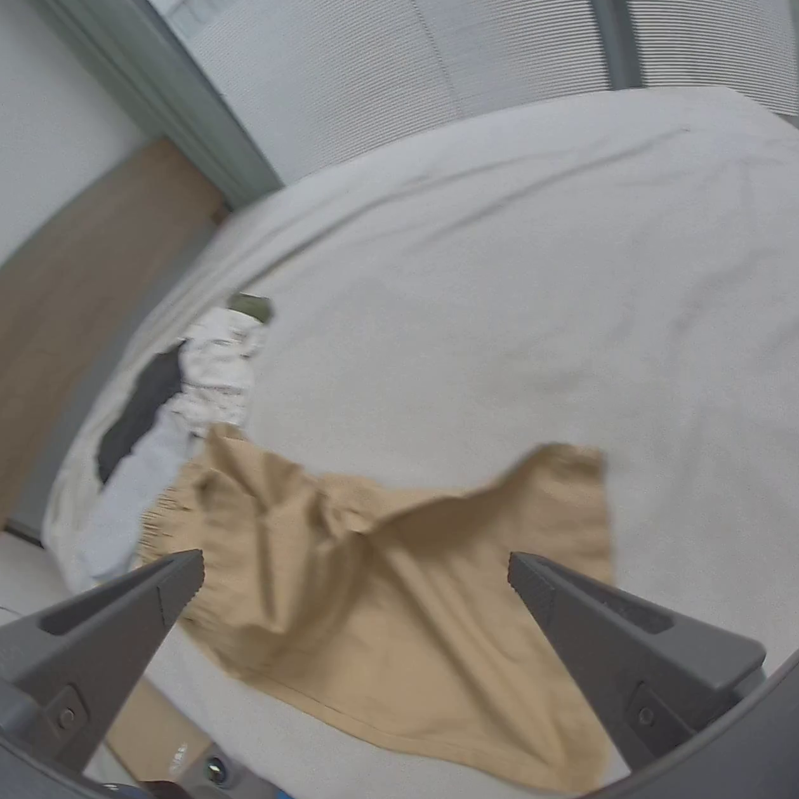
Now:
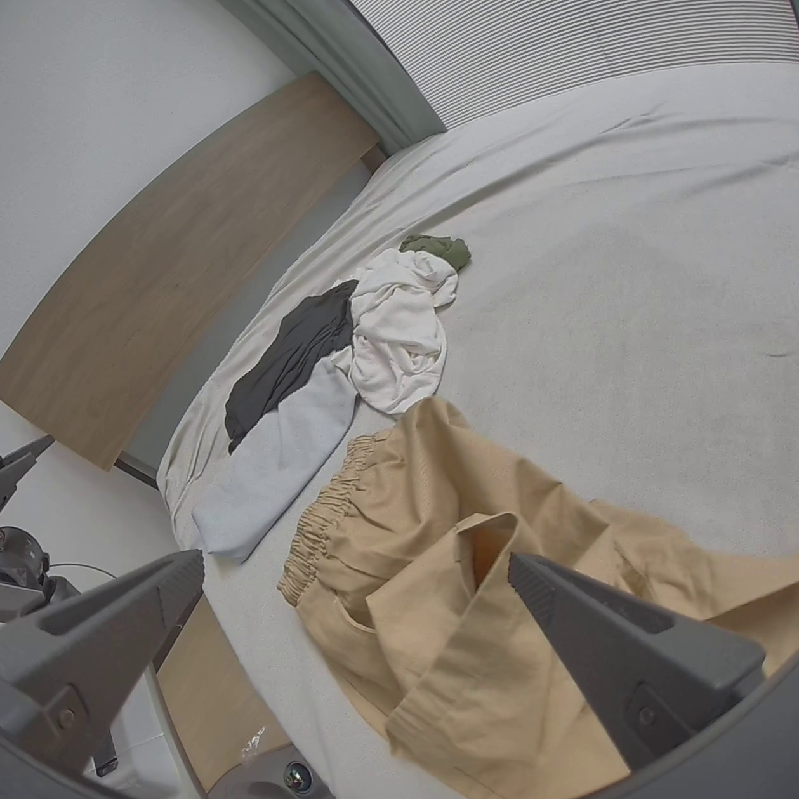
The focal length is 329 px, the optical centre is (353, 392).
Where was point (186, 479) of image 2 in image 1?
[70, 531]
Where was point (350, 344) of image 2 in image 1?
[181, 392]
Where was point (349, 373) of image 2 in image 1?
[183, 415]
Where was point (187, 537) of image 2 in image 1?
[74, 574]
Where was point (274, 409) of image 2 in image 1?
[130, 453]
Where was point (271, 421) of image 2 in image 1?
[130, 463]
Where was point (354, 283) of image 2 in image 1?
[187, 341]
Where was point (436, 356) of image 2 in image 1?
[242, 393]
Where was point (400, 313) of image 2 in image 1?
[215, 364]
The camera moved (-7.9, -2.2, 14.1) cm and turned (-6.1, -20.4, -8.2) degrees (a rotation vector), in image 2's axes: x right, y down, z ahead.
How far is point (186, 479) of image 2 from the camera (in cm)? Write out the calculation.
Match in image 1: (70, 531)
Lens distortion: too large to triangulate
Depth: about 64.9 cm
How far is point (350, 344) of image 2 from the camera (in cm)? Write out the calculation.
Match in image 1: (181, 392)
Lens distortion: too large to triangulate
Depth: about 44.9 cm
